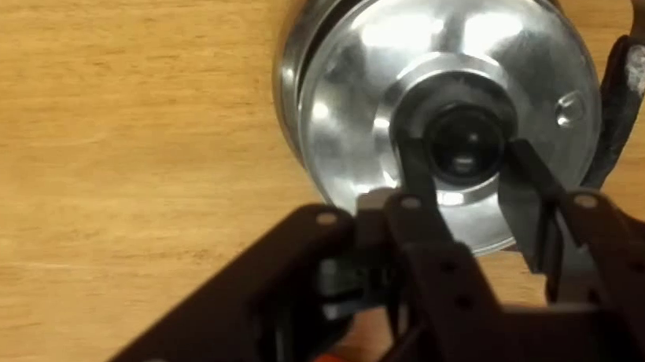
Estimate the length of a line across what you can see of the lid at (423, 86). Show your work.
Actual span ≈ 9.1 cm
Opposite edges: (299, 101), (593, 68)
Apparent span = √((593 - 299)² + (101 - 68)²) = 296 px
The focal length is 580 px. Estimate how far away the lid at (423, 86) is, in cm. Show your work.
Depth = focal length · actual span / apparent span = 580 · 9.1 / 296 = 17.8 cm
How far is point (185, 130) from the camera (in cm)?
27.1
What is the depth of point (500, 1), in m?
0.168
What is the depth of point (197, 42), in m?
0.257
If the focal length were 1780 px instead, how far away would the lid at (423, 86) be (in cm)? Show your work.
Depth = focal length · actual span / apparent span = 1780 · 9.1 / 296 = 54.7 cm
